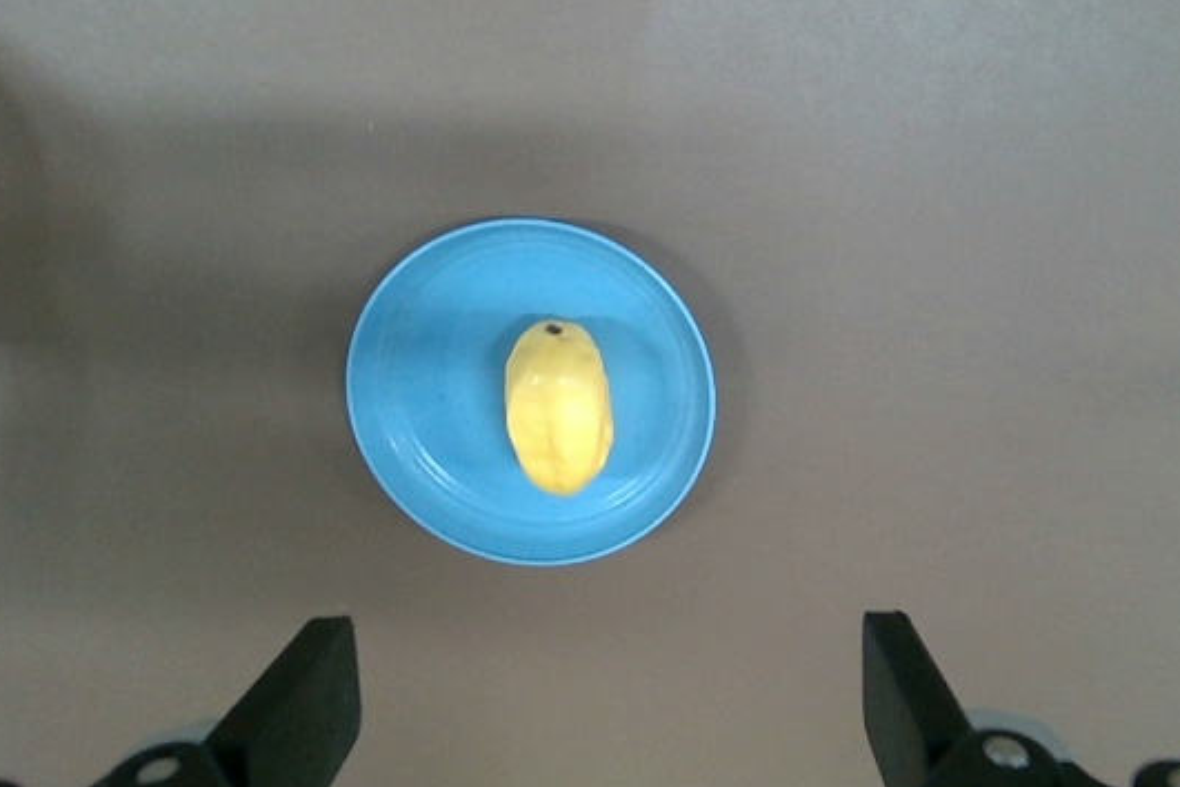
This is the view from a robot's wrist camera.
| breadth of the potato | 5 centimeters |
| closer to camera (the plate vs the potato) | the potato |
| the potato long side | 9 centimeters |
